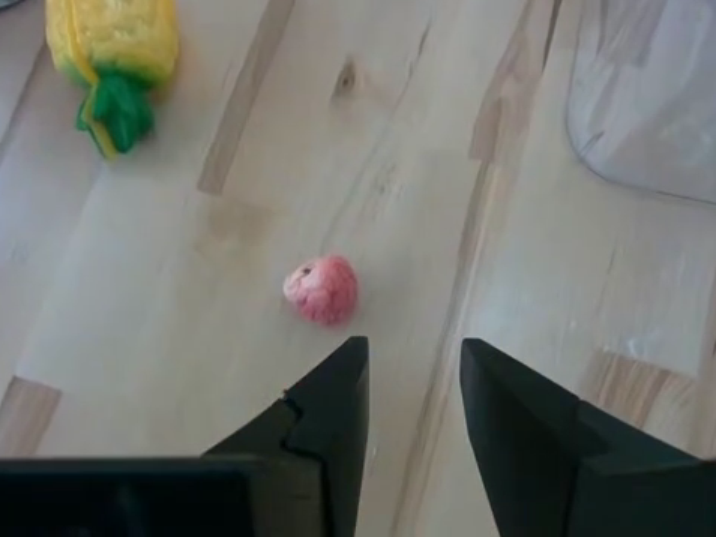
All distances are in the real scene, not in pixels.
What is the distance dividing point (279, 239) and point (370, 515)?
4.53 inches

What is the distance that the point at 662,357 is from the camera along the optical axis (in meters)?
0.188

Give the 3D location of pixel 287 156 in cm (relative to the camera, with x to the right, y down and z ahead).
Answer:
(-3.1, -4.9, 21.4)

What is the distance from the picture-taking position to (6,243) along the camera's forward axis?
0.696ft

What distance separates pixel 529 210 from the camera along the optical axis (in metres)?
0.203

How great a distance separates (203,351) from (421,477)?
3.93 inches

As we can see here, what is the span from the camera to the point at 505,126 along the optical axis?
8.32 inches

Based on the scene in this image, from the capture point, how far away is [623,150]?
206 mm

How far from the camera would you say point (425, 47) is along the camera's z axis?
22.1 cm

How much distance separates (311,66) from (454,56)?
0.065 meters

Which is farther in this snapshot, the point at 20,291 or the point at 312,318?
the point at 20,291

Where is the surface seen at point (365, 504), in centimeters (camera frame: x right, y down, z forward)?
(0.3, 9.0, 18.4)

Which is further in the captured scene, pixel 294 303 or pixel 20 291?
pixel 20 291

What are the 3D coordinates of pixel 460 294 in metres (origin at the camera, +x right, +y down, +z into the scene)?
(0.042, 0.011, 0.198)

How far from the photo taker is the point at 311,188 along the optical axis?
210mm

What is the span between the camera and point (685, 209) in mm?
199

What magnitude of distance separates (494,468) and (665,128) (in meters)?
0.191

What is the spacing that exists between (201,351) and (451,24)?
0.182m

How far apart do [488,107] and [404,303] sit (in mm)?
95

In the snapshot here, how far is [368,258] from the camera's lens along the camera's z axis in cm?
20.3
